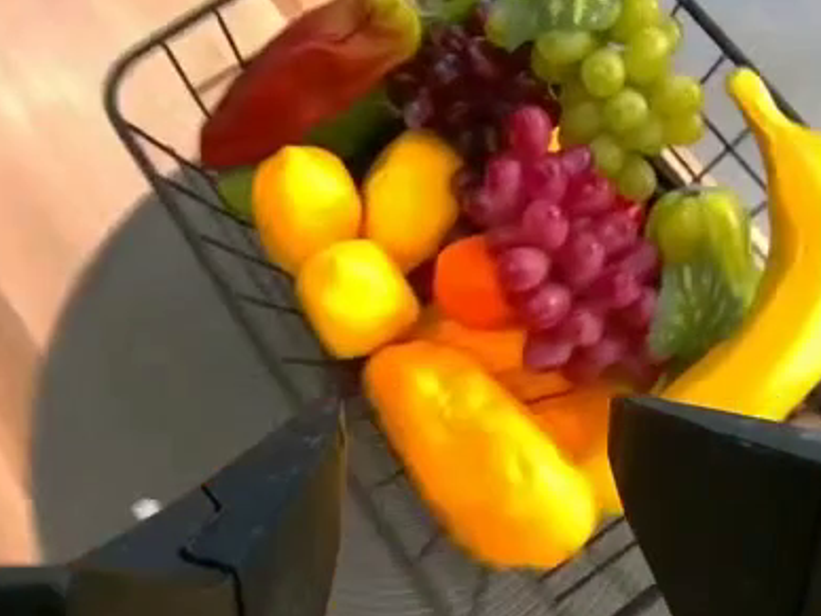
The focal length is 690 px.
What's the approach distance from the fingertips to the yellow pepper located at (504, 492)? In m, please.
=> ~0.123 meters
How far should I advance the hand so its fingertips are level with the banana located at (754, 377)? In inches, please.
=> ~5.3 inches
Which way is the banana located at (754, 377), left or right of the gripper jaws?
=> right
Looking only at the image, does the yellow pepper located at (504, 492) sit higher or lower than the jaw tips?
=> lower
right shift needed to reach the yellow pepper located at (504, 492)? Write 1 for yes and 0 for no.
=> 1
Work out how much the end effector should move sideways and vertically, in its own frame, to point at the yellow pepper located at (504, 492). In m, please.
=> 0.023 meters right, 0.101 meters down
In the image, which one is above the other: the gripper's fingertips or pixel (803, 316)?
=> pixel (803, 316)
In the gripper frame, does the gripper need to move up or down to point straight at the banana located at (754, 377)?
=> down
